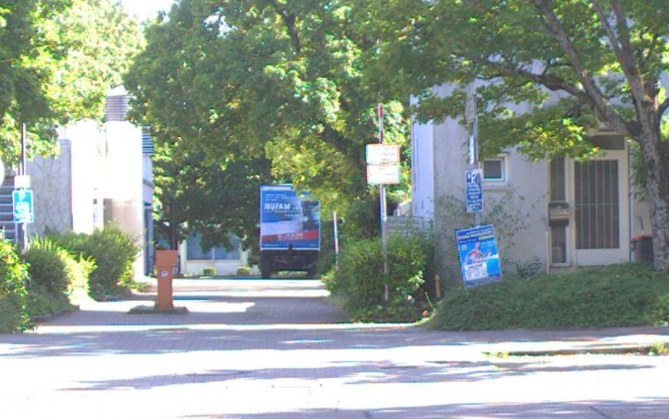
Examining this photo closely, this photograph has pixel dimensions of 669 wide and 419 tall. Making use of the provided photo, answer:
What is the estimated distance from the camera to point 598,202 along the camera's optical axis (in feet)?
171

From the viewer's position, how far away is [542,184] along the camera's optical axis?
5195cm

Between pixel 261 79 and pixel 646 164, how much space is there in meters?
28.7

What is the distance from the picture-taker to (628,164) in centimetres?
5240

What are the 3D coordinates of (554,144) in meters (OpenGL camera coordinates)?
(3.61, 1.05, -47.83)

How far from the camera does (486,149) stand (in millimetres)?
51944

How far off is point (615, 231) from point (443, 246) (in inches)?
141

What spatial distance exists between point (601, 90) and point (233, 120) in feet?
113

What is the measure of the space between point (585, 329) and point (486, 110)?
43.0 ft

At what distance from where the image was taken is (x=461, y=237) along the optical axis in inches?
2043

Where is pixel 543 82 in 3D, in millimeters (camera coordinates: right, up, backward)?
(3348, 2018, -46595)

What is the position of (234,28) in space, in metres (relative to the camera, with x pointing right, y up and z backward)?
(-2.54, 4.58, -74.23)

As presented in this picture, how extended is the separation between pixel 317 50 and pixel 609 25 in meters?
23.9

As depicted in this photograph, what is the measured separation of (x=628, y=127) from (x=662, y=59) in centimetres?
951

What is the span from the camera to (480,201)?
51833mm

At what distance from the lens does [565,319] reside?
40917 mm

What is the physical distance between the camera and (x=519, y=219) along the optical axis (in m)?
51.8

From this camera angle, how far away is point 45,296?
46407 mm
